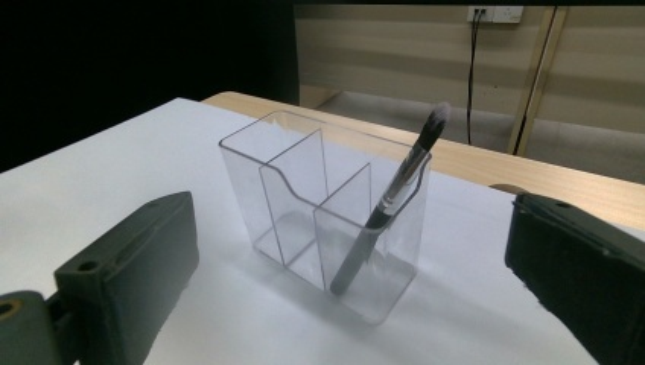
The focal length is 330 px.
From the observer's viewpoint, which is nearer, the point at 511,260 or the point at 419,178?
the point at 511,260

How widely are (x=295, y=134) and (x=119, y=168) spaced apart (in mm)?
279

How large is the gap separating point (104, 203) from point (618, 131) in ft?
5.209

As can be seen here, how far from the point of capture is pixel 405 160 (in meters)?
0.186

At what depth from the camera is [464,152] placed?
0.402 metres

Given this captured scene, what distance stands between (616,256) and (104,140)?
1.843 feet

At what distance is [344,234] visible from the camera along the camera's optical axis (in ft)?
0.585

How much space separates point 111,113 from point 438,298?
88.0cm

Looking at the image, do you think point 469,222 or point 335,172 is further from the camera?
point 469,222

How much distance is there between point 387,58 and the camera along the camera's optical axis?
145.0 centimetres

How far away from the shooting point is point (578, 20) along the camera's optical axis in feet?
3.426

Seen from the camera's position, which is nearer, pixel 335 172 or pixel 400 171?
pixel 400 171

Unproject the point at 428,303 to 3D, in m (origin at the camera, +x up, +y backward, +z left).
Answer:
(-0.082, -0.222, -0.072)

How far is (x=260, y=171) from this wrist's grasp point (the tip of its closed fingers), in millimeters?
100

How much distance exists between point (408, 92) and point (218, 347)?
1.443 meters

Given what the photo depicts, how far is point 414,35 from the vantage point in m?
1.332

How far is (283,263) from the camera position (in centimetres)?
25.4

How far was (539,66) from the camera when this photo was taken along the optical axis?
1163 millimetres

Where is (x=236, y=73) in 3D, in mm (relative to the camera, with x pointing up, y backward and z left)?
(361, -1104, 285)

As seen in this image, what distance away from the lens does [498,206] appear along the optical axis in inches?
11.39

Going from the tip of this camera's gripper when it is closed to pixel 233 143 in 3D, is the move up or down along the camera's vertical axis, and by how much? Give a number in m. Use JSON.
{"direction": "up", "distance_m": 0.033}

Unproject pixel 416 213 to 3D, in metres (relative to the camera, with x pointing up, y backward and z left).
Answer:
(-0.019, -0.194, -0.055)

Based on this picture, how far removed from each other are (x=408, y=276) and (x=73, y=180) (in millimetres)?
403

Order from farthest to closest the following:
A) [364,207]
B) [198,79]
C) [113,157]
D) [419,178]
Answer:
[198,79]
[113,157]
[364,207]
[419,178]

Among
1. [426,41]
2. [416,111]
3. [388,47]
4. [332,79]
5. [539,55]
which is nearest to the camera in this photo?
[539,55]

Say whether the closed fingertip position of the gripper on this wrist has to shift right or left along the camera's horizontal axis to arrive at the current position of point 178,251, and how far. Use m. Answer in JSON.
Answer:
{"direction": "left", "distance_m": 0.043}

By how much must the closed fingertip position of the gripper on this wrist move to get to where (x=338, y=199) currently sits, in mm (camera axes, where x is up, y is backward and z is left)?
(-5, -92, -1)
